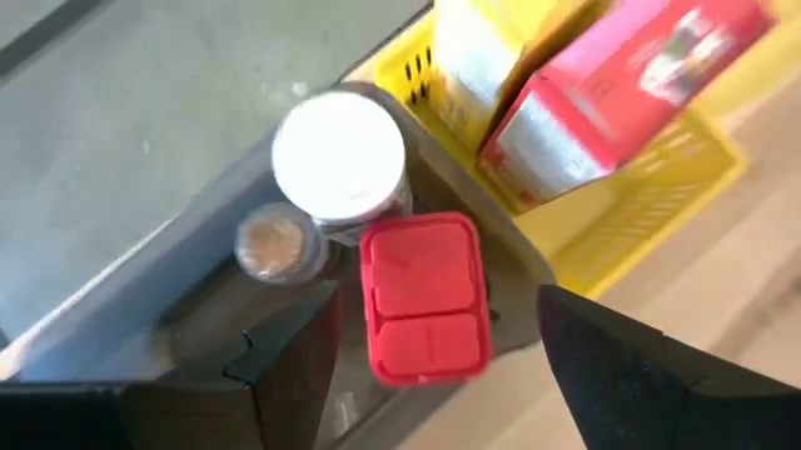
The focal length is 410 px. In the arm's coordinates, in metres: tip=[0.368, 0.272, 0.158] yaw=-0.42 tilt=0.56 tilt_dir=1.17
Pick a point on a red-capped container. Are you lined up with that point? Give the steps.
Red-capped container: at (424, 294)
Going straight down, the gripper lands at: (431, 304)
Gap right in the image: about -0.003 m
Gap up in the image: about 0.003 m
Image right, in the arm's axes = (cos(yaw), sin(yaw)) = (cos(-0.42), sin(-0.42)) = (0.913, -0.408)
Image up, in the arm's axes = (-sin(yaw), cos(yaw)) = (0.408, 0.913)
Move = gap right * image right + gap up * image up = -0.003 * (0.913, -0.408) + 0.003 * (0.408, 0.913) = (-0.002, 0.004) m
Goal = tip + move = (0.368, 0.272) + (-0.002, 0.004) = (0.366, 0.276) m
Distance to move = sqrt((-0.002)^2 + 0.004^2) = 0.004 m
Lined up (within 0.02 m)? 0.004 < 0.02, so yes
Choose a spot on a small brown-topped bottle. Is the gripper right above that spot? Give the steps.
Small brown-topped bottle: at (277, 241)
Going straight down, the gripper lands at: (431, 304)
Gap right in the image: about -0.069 m
Gap up in the image: about 0.028 m
Image right, in the arm's axes = (cos(yaw), sin(yaw)) = (cos(-0.42), sin(-0.42)) = (0.913, -0.408)
Image up, in the arm's axes = (-sin(yaw), cos(yaw)) = (0.408, 0.913)
Move = gap right * image right + gap up * image up = -0.069 * (0.913, -0.408) + 0.028 * (0.408, 0.913) = (-0.052, 0.054) m
Goal = tip + move = (0.368, 0.272) + (-0.052, 0.054) = (0.316, 0.326) m
Distance to move = sqrt((-0.052)^2 + 0.054^2) = 0.075 m
Lined up (within 0.02 m)? 0.075 >= 0.02, so no
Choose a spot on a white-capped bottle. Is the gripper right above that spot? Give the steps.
White-capped bottle: at (339, 154)
Going straight down, the gripper lands at: (431, 304)
Gap right in the image: about -0.033 m
Gap up in the image: about 0.049 m
Image right, in the arm's axes = (cos(yaw), sin(yaw)) = (cos(-0.42), sin(-0.42)) = (0.913, -0.408)
Image up, in the arm's axes = (-sin(yaw), cos(yaw)) = (0.408, 0.913)
Move = gap right * image right + gap up * image up = -0.033 * (0.913, -0.408) + 0.049 * (0.408, 0.913) = (-0.010, 0.058) m
Goal = tip + move = (0.368, 0.272) + (-0.010, 0.058) = (0.358, 0.330) m
Distance to move = sqrt((-0.010)^2 + 0.058^2) = 0.059 m
Lined up (within 0.02 m)? 0.059 >= 0.02, so no
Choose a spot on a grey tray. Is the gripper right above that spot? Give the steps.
Grey tray: at (152, 314)
Going straight down, the gripper lands at: (431, 304)
Gap right in the image: about -0.158 m
Gap up in the image: about -0.005 m
Image right, in the arm's axes = (cos(yaw), sin(yaw)) = (cos(-0.42), sin(-0.42)) = (0.913, -0.408)
Image up, in the arm's axes = (-sin(yaw), cos(yaw)) = (0.408, 0.913)
Move = gap right * image right + gap up * image up = -0.158 * (0.913, -0.408) + (-0.005) * (0.408, 0.913) = (-0.146, 0.060) m
Goal = tip + move = (0.368, 0.272) + (-0.146, 0.060) = (0.222, 0.332) m
Distance to move = sqrt((-0.146)^2 + 0.060^2) = 0.158 m
Lined up (within 0.02 m)? 0.158 >= 0.02, so no
